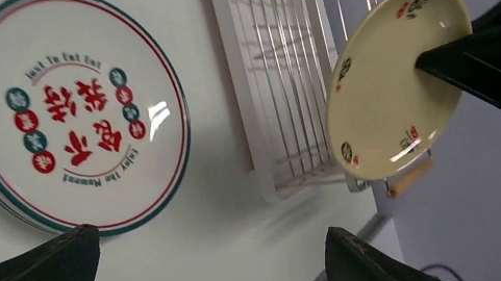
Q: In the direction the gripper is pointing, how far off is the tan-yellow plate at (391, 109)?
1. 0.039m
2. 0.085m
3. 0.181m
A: 3
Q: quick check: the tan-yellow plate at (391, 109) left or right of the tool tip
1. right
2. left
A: 1
